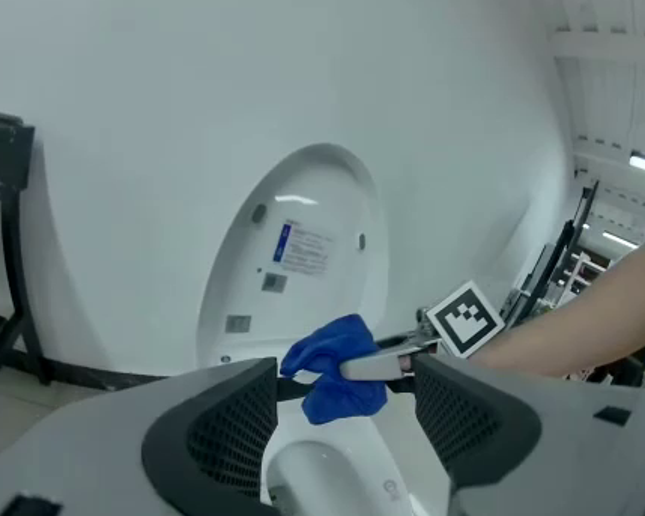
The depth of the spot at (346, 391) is 26.3 centimeters.
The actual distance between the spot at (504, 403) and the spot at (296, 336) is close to 52.7 centimeters.
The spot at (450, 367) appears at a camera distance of 7.1 centimeters.
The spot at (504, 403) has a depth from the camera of 4.3 centimeters.
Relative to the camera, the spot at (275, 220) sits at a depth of 43.6 centimeters.
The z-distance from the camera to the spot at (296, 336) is 53.6 centimeters.
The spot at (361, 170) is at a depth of 48.0 centimeters.
